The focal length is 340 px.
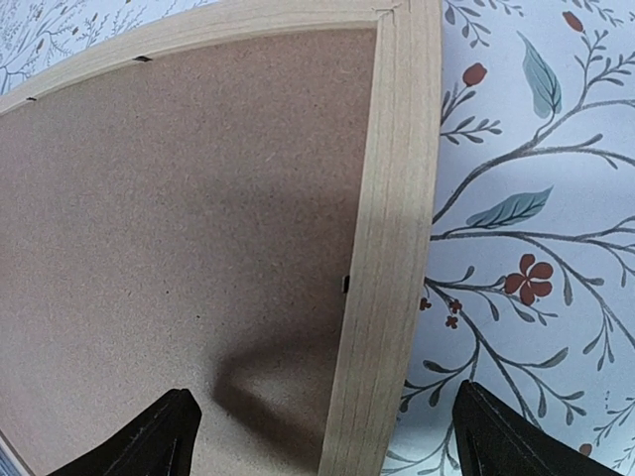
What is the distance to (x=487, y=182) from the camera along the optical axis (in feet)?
0.311

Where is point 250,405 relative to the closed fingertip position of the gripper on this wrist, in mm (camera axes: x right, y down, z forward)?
(-24, 3, 7)

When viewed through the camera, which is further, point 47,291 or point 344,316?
point 47,291

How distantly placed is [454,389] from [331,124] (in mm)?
90

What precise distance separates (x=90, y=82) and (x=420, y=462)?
0.220m

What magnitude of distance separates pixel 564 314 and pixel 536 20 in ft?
0.335

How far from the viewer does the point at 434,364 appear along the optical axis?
3.89 inches

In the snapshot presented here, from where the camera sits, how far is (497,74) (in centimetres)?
9.3

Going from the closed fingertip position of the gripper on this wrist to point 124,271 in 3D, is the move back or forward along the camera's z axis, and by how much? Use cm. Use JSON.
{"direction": "forward", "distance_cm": 2.4}

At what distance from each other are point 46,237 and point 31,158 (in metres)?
0.059

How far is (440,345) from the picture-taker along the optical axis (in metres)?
0.098

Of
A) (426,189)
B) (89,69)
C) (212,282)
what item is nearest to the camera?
(426,189)

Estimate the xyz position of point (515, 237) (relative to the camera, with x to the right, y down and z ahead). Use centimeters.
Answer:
(6.0, 0.0, 9.2)

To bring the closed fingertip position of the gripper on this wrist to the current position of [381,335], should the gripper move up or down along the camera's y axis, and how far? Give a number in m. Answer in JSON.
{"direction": "up", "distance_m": 0.027}

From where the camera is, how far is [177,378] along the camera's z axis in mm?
109

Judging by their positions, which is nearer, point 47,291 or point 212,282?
point 212,282

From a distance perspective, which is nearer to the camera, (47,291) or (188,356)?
(188,356)

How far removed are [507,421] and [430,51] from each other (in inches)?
3.78

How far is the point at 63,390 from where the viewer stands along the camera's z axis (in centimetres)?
13.9

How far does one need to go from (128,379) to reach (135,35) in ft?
0.488

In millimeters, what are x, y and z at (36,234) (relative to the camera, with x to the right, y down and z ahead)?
(-162, -1, 147)

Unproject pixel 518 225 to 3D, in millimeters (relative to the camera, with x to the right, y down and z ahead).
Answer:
(61, -3, 91)

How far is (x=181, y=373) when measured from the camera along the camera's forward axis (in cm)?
10.9

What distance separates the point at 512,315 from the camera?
0.091 metres

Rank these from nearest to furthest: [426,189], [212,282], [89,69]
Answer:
[426,189], [212,282], [89,69]

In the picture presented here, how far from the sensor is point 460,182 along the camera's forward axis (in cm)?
9.7

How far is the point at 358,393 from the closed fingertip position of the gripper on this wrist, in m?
0.016
